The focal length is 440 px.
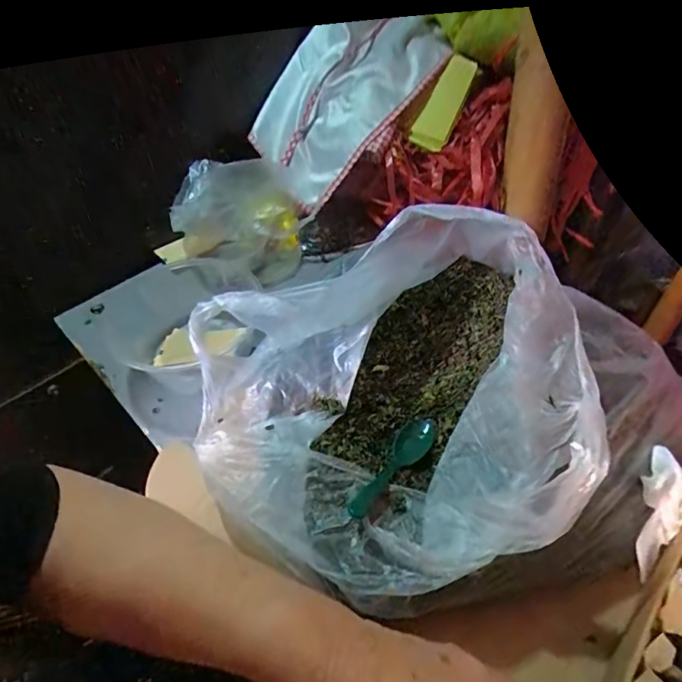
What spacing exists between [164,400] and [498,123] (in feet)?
1.779

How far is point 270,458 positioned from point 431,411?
0.176 m

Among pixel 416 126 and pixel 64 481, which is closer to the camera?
pixel 64 481

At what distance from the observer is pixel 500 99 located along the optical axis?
577mm

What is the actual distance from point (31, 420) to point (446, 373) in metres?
0.580

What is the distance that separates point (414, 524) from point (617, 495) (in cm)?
15.7

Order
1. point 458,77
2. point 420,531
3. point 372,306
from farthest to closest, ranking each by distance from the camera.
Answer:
point 458,77
point 372,306
point 420,531

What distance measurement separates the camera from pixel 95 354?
21.30 inches

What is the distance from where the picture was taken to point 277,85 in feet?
2.161

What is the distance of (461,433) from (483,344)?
13.6 centimetres

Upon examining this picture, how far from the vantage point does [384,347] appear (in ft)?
1.645

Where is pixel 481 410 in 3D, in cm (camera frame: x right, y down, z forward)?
(12.1, 6.0, 38.4)

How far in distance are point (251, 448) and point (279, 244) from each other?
1.138ft

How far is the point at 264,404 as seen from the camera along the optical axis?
1.396 feet

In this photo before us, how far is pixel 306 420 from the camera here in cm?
42.0

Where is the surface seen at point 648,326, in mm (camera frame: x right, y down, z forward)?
(447, -22, 646)

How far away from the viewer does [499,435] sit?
36.1cm

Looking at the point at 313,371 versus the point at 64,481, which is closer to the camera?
the point at 64,481

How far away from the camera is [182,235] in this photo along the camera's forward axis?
0.636 metres

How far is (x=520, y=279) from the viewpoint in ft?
1.122

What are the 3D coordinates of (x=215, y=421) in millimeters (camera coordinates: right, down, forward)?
(-121, 78, 431)

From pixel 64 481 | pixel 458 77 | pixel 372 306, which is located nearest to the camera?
pixel 64 481

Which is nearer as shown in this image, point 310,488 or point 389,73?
point 310,488
